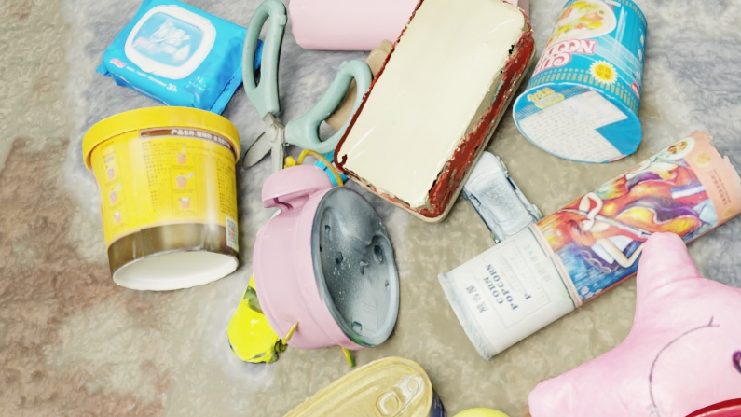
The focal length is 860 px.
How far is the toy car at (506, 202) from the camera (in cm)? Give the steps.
Endpoints: (482, 153), (531, 223)
Real size: about 6.6 cm
Apparent size = sqrt((531 - 482)^2 + (223 - 153)^2) = 85 px
Depth = focal length * real size / apparent size = 860 * 6.6 / 85 = 66.8 cm
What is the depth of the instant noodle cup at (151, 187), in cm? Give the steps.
Endpoints: (160, 106), (160, 291)
Real size: about 14.6 cm
Apparent size = 291 - 106 = 185 px
Depth = focal length * real size / apparent size = 860 * 14.6 / 185 = 67.9 cm
